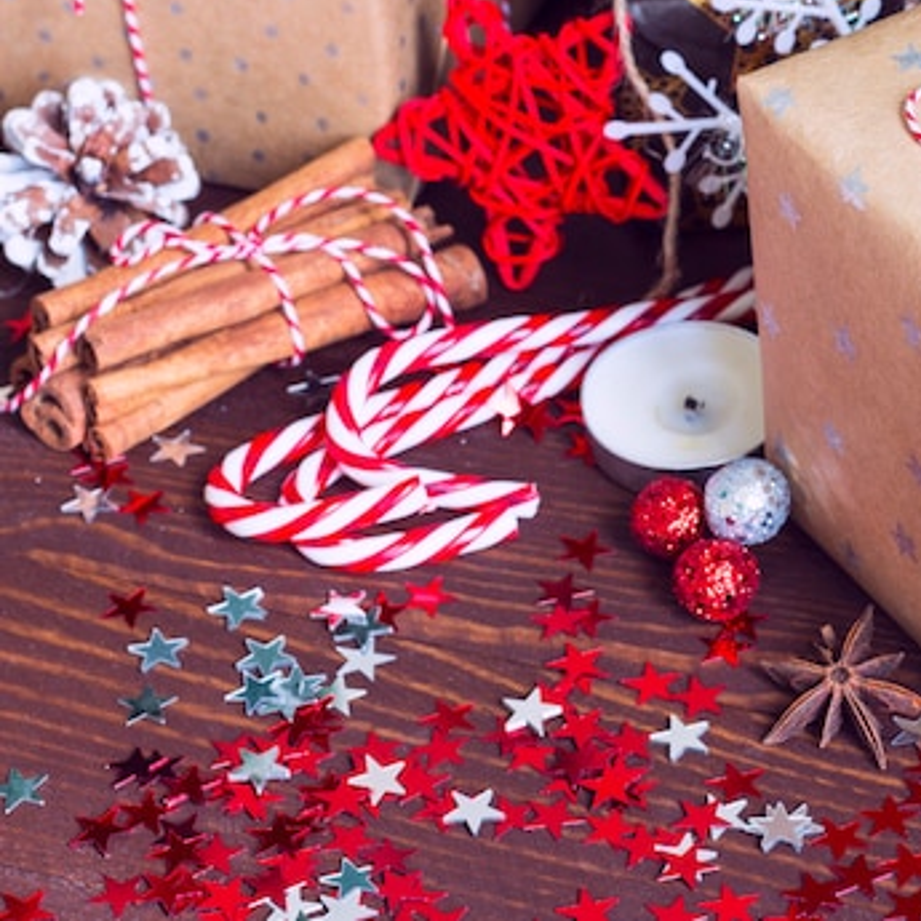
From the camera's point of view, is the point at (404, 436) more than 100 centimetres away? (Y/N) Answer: N
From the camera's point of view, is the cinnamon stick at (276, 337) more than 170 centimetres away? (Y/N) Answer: N
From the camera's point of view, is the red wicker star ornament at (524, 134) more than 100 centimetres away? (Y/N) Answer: N
